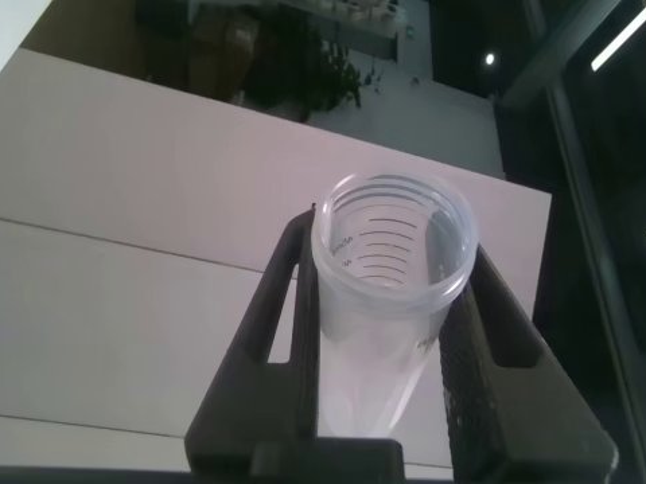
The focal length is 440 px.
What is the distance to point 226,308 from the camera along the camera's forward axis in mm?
1010

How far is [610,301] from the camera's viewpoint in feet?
10.182

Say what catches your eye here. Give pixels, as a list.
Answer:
- tube (374,363)

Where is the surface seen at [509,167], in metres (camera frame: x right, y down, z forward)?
(1.661, -0.664, 3.822)

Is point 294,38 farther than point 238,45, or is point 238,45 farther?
point 294,38

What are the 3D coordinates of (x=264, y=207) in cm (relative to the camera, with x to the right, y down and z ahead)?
(-14.6, -8.6, 111.3)

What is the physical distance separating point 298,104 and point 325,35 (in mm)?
609

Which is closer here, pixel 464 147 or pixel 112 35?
pixel 112 35

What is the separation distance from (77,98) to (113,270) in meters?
0.422

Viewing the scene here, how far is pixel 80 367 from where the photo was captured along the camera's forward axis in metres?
0.881

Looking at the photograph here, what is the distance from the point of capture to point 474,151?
3.780 metres

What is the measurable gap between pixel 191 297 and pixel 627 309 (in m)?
3.376

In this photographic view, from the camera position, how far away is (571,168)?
3.476m

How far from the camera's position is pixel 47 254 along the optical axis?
37.73 inches

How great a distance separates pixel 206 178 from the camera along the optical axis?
1.089 meters

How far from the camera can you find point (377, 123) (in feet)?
11.642

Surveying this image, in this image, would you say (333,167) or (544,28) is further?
(544,28)

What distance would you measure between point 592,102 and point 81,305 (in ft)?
13.852
